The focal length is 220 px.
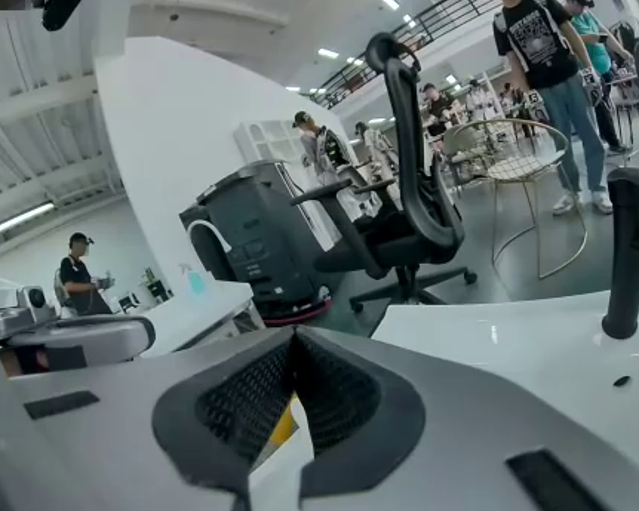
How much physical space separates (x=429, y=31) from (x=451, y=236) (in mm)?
5189

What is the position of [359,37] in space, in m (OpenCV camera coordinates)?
(1.084, -5.046, 3.798)

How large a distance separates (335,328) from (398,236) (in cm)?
62.1

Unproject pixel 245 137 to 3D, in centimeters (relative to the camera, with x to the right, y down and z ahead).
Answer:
(-84.9, -136.0, 226.3)

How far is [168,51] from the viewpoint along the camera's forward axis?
165.0 centimetres

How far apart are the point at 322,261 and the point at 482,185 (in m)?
2.431

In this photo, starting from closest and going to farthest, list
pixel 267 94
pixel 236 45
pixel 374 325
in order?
1. pixel 374 325
2. pixel 267 94
3. pixel 236 45

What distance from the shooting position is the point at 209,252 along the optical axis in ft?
5.029

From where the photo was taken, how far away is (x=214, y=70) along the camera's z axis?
2.118 metres

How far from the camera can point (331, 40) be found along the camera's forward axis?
4043 mm

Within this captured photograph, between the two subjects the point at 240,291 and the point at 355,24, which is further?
the point at 355,24

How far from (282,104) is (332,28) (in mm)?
3232

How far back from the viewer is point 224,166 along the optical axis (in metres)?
2.042

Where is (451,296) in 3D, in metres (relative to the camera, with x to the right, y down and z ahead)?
(0.632, 0.211, 1.018)

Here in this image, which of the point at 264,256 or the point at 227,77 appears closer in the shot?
the point at 264,256

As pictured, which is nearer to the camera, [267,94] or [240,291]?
[240,291]

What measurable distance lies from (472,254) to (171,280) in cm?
189.3

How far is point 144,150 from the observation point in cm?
124.3

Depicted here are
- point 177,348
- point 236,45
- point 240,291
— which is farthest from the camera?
point 236,45

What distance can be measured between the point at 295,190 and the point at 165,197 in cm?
95.7

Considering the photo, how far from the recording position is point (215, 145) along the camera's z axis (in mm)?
1986

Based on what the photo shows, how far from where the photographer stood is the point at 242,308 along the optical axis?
866 mm

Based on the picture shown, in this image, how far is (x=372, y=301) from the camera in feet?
4.147
